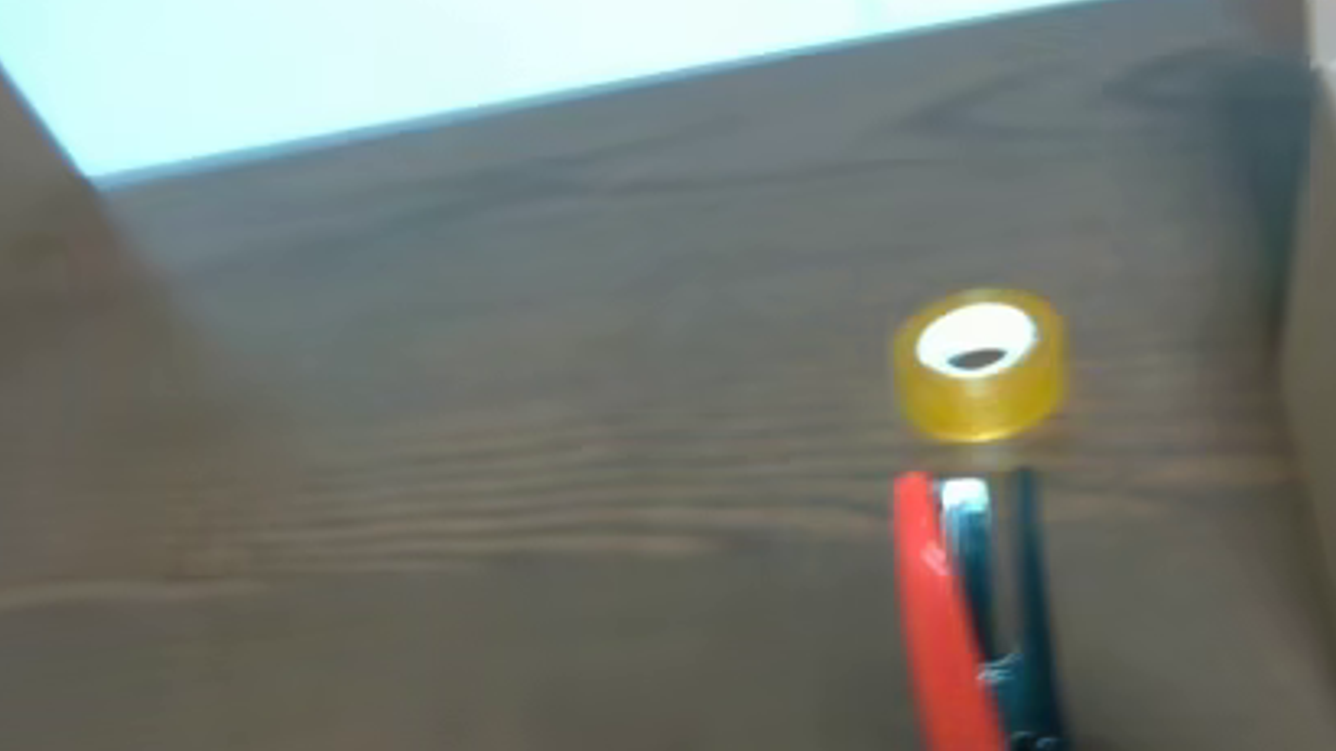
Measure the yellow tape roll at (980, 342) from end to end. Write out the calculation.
Physical size ≈ 5.3 cm
Endpoints: (895, 365), (1064, 365)
Size in the image = 1064 − 895 = 169 px
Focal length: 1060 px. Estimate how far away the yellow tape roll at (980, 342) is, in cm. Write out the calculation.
Distance from the camera = focal length × physical size ÷ size in the image = 1060 × 5.3 ÷ 169 = 33.2 cm
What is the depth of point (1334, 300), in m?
0.246
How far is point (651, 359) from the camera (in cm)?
39.6
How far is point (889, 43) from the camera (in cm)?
53.6
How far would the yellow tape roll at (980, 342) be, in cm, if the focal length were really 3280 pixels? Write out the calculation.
Distance from the camera = focal length × physical size ÷ size in the image = 3280 × 5.3 ÷ 169 = 102.9 cm
